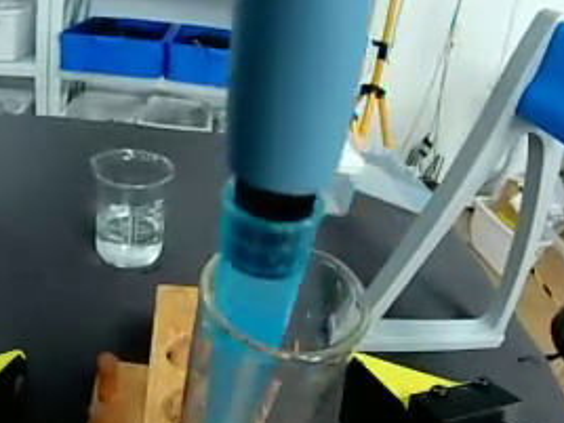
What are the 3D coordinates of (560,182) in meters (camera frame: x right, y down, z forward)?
(1.854, -0.177, 2.497)

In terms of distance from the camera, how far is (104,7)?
6.305ft

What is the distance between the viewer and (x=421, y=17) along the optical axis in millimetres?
2222

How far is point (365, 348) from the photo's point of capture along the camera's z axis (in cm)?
33.2

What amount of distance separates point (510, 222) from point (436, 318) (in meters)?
1.876

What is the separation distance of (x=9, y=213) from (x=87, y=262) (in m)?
0.110

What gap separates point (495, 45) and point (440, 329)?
2.626m

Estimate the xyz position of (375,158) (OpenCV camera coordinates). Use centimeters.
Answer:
(13.5, -7.3, 62.1)

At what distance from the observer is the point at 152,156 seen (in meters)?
0.358

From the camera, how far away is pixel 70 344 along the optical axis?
27.0 centimetres

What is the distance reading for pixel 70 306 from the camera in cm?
29.9

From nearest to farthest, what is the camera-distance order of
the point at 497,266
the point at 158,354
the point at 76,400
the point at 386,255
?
the point at 158,354, the point at 76,400, the point at 386,255, the point at 497,266

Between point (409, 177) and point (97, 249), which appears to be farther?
point (409, 177)

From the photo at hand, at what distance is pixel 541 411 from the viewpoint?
0.305m

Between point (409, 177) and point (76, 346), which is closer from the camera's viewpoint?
point (76, 346)

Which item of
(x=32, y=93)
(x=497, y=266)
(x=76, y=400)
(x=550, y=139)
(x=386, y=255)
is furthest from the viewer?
(x=497, y=266)

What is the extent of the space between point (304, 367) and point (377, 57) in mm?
1965

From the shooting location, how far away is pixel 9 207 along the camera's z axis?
1.246ft

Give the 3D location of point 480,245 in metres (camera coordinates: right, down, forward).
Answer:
(1.040, 0.172, 2.138)

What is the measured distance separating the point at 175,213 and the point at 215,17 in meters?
1.900

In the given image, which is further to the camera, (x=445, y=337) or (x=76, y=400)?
(x=445, y=337)

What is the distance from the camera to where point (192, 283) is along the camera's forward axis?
14.13 inches

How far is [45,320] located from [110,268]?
0.261 feet
